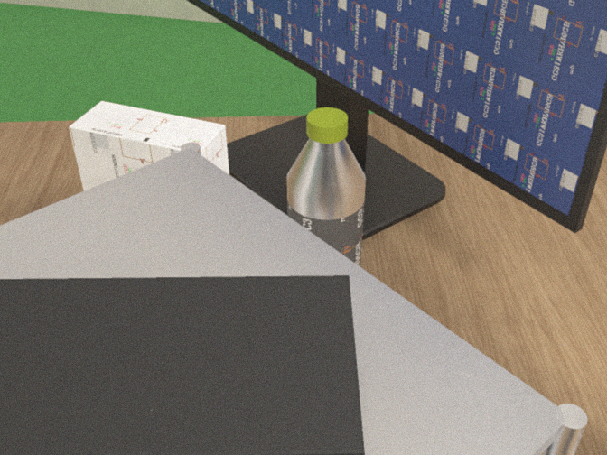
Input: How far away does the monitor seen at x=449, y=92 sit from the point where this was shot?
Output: 56.4 centimetres
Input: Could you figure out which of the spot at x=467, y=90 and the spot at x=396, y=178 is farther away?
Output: the spot at x=396, y=178
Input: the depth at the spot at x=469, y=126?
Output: 56.0 centimetres
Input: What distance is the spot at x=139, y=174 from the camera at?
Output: 41.1 centimetres
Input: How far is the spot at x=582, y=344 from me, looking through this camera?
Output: 57.6 centimetres
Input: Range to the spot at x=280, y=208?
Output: 70.8 centimetres
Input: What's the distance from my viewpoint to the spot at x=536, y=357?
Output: 56.5 centimetres
